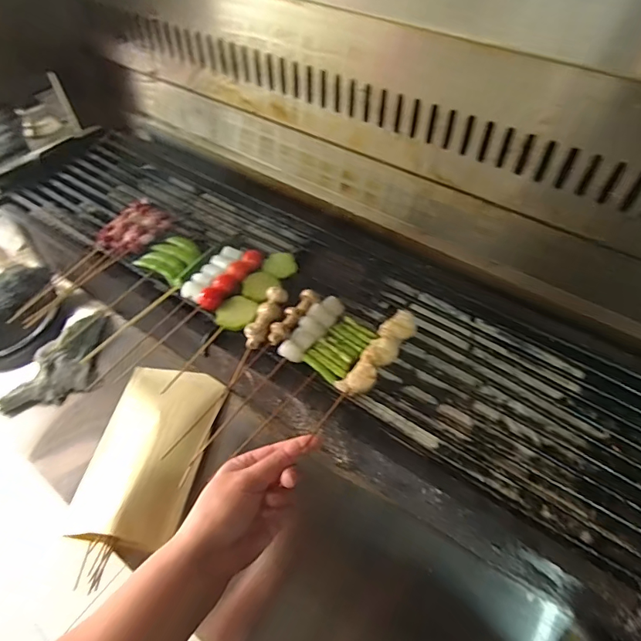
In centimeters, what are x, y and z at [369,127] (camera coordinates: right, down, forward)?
(5.8, -22.8, 52.5)

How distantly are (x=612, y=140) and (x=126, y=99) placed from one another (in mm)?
775

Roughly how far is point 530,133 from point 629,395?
0.943 feet

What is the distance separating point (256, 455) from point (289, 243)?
0.35 meters

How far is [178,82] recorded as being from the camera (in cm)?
67.2

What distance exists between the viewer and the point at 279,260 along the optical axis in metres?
0.57

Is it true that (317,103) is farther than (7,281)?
No

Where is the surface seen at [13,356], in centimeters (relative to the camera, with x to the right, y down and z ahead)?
(-47.7, 5.6, 69.2)

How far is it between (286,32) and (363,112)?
4.88 inches

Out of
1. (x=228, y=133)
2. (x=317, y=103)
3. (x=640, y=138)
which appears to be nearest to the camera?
(x=640, y=138)

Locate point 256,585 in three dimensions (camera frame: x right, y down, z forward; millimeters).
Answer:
(-94, 390, 656)

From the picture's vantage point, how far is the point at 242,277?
556 millimetres

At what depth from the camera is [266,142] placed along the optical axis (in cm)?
65.6

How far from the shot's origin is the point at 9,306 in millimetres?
695

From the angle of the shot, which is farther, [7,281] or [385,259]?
[7,281]

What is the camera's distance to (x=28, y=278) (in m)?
0.71

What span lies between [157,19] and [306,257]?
376 mm

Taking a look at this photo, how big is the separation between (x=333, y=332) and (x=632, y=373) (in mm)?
316

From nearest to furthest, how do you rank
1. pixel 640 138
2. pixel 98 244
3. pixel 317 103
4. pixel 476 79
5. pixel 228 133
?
pixel 640 138 < pixel 476 79 < pixel 317 103 < pixel 98 244 < pixel 228 133

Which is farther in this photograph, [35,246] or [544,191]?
[35,246]

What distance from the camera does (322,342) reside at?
496mm

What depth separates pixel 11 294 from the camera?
699 mm

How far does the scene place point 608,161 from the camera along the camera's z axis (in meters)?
0.40
